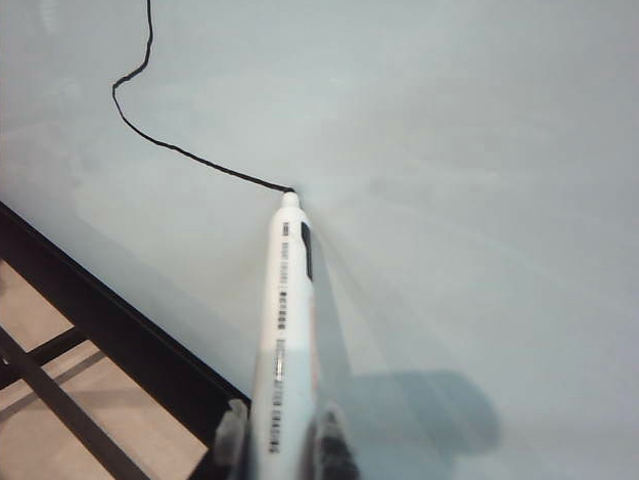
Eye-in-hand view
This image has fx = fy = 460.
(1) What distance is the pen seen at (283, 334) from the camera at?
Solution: 0.121 metres
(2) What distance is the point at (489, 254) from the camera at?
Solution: 0.141 metres
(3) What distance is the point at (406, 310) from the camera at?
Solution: 0.170 metres
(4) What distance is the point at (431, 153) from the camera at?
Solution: 0.141 metres
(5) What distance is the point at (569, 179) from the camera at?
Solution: 0.118 metres
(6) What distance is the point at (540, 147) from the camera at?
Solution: 0.120 metres
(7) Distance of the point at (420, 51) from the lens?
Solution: 0.131 metres
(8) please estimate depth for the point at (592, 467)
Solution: 0.145 metres
